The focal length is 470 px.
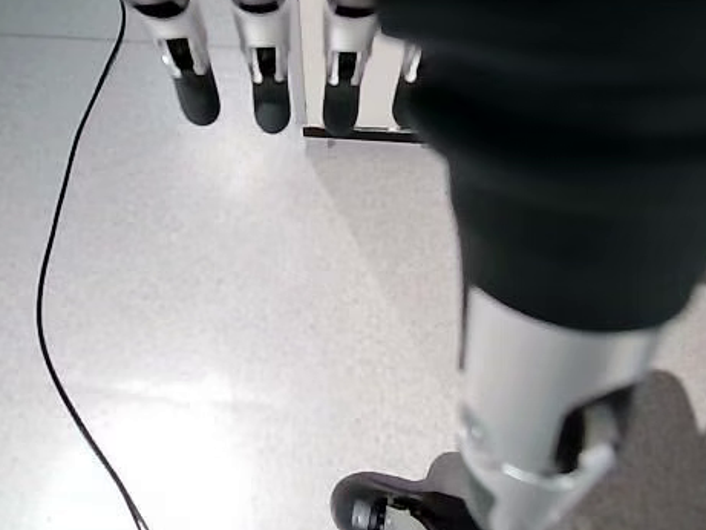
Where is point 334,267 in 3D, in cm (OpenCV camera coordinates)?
(-2.3, 0.3, 57.3)

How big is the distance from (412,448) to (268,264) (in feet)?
0.88

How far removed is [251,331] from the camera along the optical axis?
543mm

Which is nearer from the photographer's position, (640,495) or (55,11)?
(640,495)

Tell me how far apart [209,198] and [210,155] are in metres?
0.07

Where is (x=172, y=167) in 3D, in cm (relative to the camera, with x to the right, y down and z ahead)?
(-24.9, -13.3, 62.8)

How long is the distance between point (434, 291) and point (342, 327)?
11.6 centimetres

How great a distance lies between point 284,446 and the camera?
49.6 centimetres

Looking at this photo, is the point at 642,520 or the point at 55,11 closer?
the point at 642,520

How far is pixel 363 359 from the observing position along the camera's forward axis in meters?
0.53

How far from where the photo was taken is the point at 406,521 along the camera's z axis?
1.333ft

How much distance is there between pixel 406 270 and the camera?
57.2 cm

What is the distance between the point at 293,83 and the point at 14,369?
480 mm

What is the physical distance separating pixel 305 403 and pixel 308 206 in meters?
0.25

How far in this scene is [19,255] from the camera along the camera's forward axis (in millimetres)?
579

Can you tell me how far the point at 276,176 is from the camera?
62.2 centimetres

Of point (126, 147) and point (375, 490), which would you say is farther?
point (126, 147)

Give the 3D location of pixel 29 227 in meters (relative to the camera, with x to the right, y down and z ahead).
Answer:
(-0.433, -0.050, 0.594)

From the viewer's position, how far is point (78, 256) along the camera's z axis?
1.899 feet

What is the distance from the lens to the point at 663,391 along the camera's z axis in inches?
20.82

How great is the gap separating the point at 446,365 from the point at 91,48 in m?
0.70
